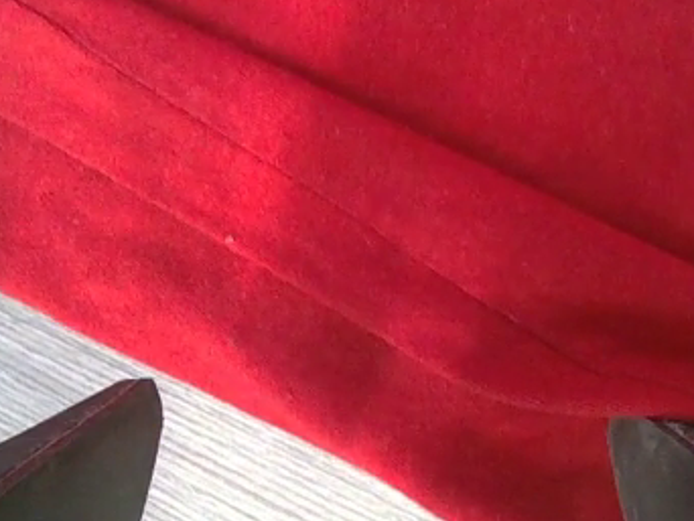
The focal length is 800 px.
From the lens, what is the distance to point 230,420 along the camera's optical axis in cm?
20.3

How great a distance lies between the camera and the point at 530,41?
5.45 inches

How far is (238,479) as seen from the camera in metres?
0.21

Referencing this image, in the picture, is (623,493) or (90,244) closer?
(623,493)

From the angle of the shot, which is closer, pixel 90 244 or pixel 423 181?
pixel 423 181

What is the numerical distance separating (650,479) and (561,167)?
0.06 metres

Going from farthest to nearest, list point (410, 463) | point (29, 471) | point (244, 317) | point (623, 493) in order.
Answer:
point (244, 317) → point (410, 463) → point (623, 493) → point (29, 471)

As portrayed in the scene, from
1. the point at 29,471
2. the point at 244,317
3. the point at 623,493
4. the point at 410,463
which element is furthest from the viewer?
the point at 244,317

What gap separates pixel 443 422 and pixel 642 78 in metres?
0.07

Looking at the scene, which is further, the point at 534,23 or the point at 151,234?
the point at 151,234

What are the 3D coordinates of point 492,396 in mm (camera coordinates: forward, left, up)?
(146, -27, -25)

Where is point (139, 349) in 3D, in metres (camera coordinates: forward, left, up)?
(0.199, 0.051, -0.022)

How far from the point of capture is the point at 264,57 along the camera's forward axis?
0.545ft

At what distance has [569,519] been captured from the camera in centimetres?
14.6

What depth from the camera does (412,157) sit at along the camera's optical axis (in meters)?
0.15

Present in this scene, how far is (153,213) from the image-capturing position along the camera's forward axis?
0.19 meters

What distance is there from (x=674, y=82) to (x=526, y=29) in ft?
0.09

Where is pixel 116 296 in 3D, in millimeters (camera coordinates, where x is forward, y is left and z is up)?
(199, 57, -9)

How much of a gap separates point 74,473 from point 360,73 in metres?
0.09

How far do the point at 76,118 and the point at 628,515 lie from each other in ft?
0.46

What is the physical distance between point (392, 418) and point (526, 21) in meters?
0.08

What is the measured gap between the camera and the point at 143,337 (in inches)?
7.77

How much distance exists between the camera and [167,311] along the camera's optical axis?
192mm
